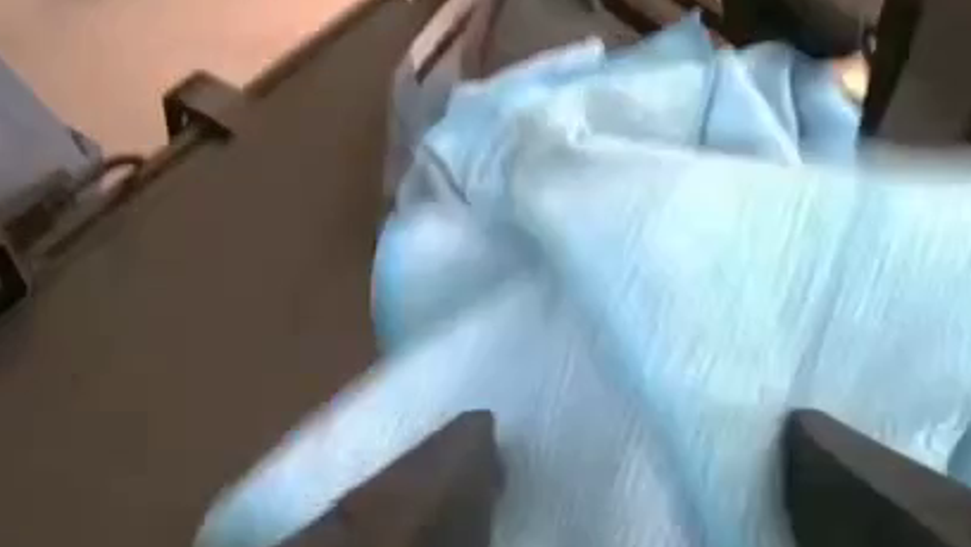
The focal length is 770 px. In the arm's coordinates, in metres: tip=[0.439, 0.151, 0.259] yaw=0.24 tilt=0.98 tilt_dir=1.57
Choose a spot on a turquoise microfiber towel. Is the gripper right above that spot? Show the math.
Turquoise microfiber towel: at (669, 272)
Spot straight below the gripper: (620, 464)
Offset right in the picture: about 0.005 m
Offset up in the picture: about 0.030 m
Picture right, in the arm's axes = (cos(yaw), sin(yaw)) = (cos(0.24), sin(0.24)) = (0.971, 0.238)
Picture up, in the arm's axes = (-sin(yaw), cos(yaw)) = (-0.238, 0.971)
Move = offset right * picture right + offset up * picture up = 0.005 * (0.971, 0.238) + 0.030 * (-0.238, 0.971) = (-0.002, 0.030) m
New position = tip + move = (0.439, 0.151) + (-0.002, 0.030) = (0.437, 0.181) m
Length of the move = sqrt((-0.002)^2 + 0.030^2) = 0.030 m
Lined up (within 0.02 m)? 0.030 >= 0.02, so no
